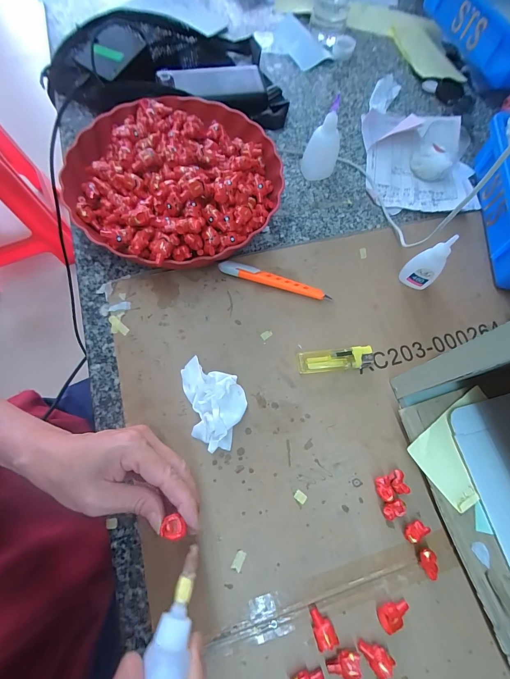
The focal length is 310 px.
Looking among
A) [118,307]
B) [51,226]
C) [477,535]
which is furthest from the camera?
[51,226]

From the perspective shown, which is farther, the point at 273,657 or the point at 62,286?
the point at 62,286

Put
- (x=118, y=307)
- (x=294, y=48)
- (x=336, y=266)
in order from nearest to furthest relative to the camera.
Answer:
(x=118, y=307)
(x=336, y=266)
(x=294, y=48)

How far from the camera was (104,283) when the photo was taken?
358 millimetres

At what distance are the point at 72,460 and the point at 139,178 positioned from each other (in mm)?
282

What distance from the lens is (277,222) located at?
0.405m

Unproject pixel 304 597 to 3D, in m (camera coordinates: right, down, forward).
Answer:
(0.041, 0.214, 0.261)

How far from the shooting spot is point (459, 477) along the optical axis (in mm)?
287

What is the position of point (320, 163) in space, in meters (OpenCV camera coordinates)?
(0.086, -0.231, 0.414)

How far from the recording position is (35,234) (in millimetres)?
1018

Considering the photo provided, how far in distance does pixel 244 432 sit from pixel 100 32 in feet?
1.881

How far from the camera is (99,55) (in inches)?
16.80

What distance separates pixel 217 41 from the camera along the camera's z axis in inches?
19.75

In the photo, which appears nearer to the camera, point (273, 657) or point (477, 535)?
point (273, 657)

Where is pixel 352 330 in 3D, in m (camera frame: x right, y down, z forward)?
(0.109, -0.010, 0.351)

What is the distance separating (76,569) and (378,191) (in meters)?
0.548

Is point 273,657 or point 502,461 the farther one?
point 502,461

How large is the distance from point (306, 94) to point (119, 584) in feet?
2.182

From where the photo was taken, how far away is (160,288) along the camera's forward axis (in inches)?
13.97

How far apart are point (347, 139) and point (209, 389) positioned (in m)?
0.425

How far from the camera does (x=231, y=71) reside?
0.464 meters

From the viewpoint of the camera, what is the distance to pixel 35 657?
9.43 inches

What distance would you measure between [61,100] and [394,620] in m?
0.724
